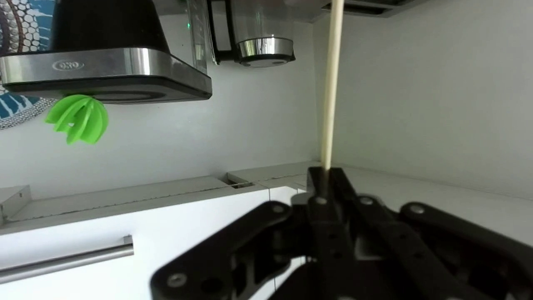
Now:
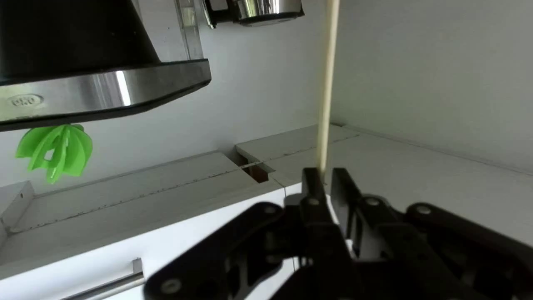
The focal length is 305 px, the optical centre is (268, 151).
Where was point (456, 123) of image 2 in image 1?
[426, 152]
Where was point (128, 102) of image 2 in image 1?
[148, 72]
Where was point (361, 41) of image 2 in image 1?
[345, 86]
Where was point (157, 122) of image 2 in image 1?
[157, 143]
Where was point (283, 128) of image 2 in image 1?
[273, 161]
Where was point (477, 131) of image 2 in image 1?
[443, 158]
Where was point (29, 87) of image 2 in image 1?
[72, 55]
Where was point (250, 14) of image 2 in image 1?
[249, 53]
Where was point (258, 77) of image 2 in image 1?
[253, 112]
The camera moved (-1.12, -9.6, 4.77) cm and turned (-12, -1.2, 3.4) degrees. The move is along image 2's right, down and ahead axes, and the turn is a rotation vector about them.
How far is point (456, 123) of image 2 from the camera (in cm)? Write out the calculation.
Match in image 1: (426, 152)
Lens distortion: small
Corrected for the turn = (426, 152) rotated by (12, 1.2, -3.4) degrees = (436, 77)
Shift in y = 77 − 123 = -46 px
Pixels from centre = 77 − 151 = -74 px
Depth = (focal length × move down − pixels from centre × move ahead) ÷ shift = (305 × (-9.6) − (-74) × 4.77) ÷ (-46) = (-2928 − (-352.98)) ÷ (-46) = -2575.02 ÷ (-46) = 56.0 cm
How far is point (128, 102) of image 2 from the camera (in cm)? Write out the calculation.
Match in image 1: (148, 72)
Lens distortion: small
Corrected for the turn = (148, 72) rotated by (12, 1.2, -3.4) degrees = (139, 8)
Shift in y = 8 − 102 = -94 px
Pixels from centre = 8 − 151 = -143 px
Depth = (focal length × move down − pixels from centre × move ahead) ÷ shift = (305 × (-9.6) − (-143) × 4.77) ÷ (-94) = (-2928 − (-682.11)) ÷ (-94) = -2245.89 ÷ (-94) = 23.9 cm
